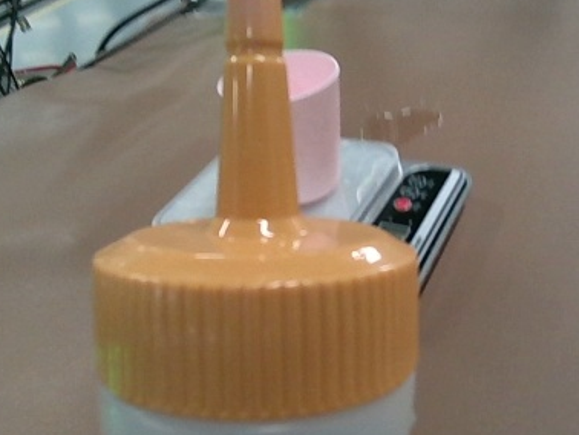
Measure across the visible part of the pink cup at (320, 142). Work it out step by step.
True size ≈ 9.9 cm
Edge pixels: (310, 49), (326, 198)
Size in the image = sqrt((326 - 310)^2 + (198 - 49)^2) = 150 px
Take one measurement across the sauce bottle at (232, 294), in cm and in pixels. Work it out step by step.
True size ≈ 4.6 cm
Edge pixels: (94, 294), (417, 294)
Size in the image = 417 - 94 = 323 px
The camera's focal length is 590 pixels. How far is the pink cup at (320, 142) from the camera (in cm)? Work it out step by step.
Depth = focal length * true size / size in the image = 590 * 9.9 / 150 = 38.9 cm
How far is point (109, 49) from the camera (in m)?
0.838
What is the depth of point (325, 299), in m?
0.076
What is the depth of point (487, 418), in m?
0.299
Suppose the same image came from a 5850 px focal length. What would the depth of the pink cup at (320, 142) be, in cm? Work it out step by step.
Depth = focal length * true size / size in the image = 5850 * 9.9 / 150 = 386.1 cm
